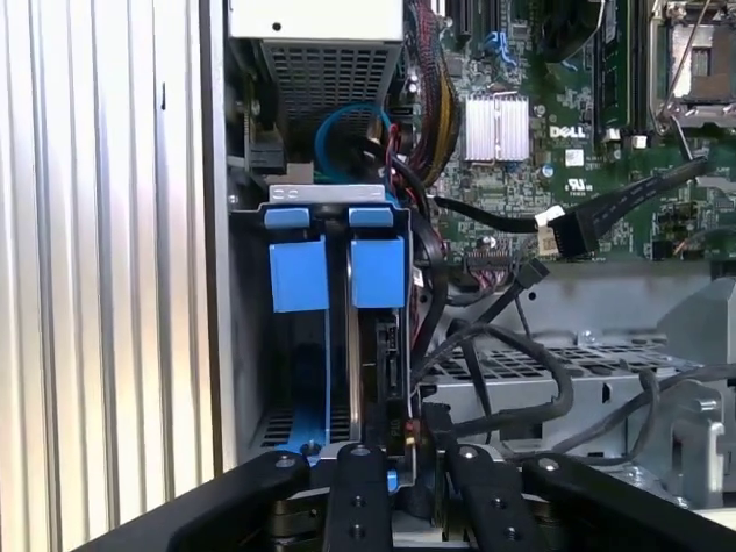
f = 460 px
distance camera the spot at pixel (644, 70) 0.321 meters
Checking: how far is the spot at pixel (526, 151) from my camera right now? 0.313 meters
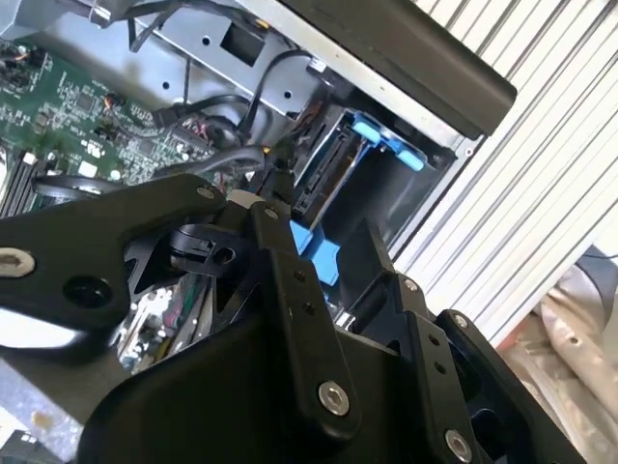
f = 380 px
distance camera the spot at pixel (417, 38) 0.189 meters
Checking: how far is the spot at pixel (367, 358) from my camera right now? 0.087 meters
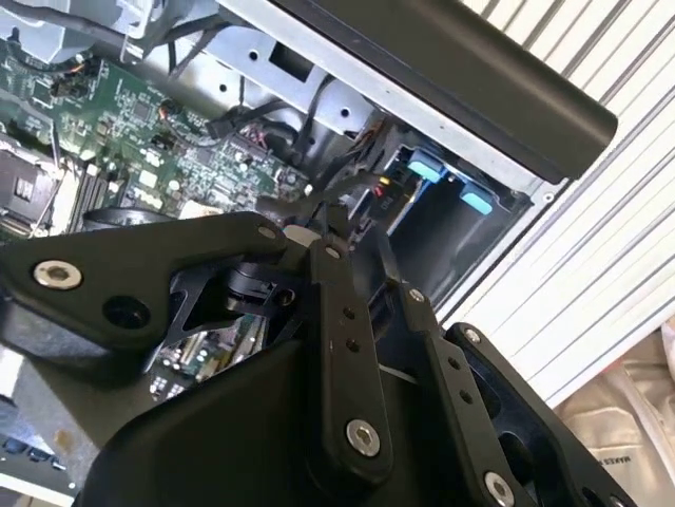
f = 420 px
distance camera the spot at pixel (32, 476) 0.342 meters
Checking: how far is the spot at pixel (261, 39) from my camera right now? 0.231 meters
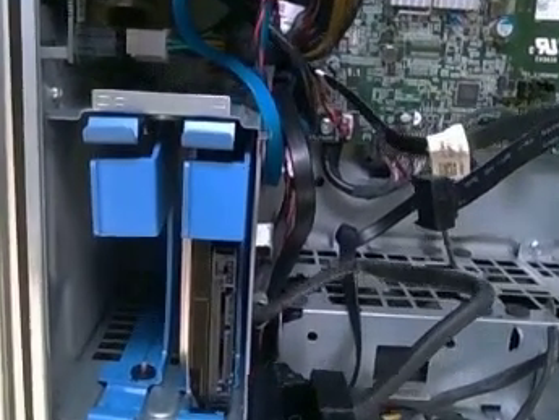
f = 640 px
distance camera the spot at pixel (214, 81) 0.256 meters
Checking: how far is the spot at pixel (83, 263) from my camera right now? 0.264 meters
